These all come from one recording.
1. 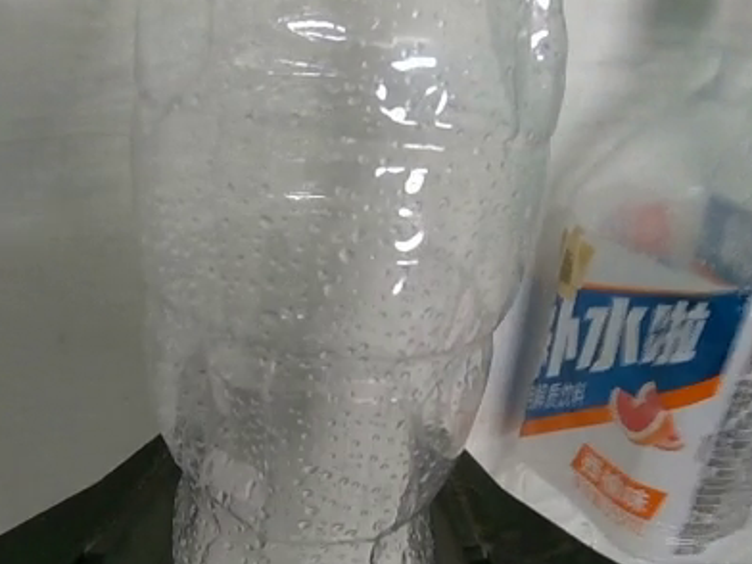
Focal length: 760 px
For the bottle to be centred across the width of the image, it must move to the left.
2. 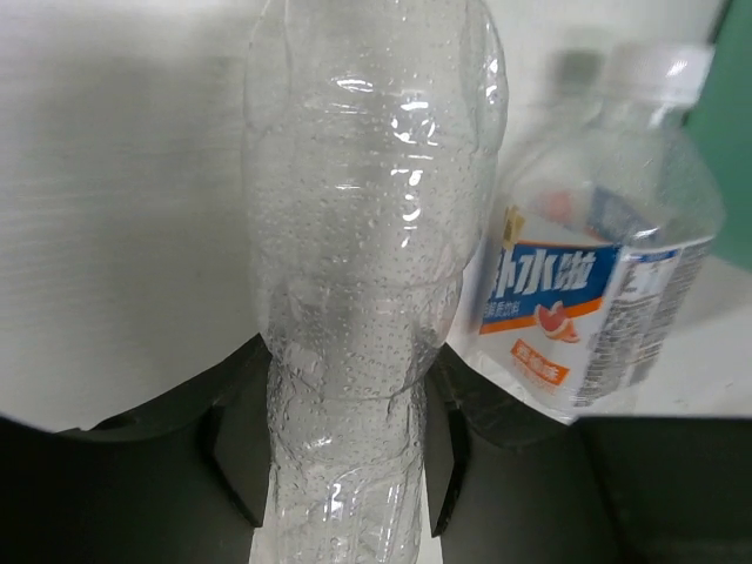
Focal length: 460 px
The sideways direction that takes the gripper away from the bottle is left.
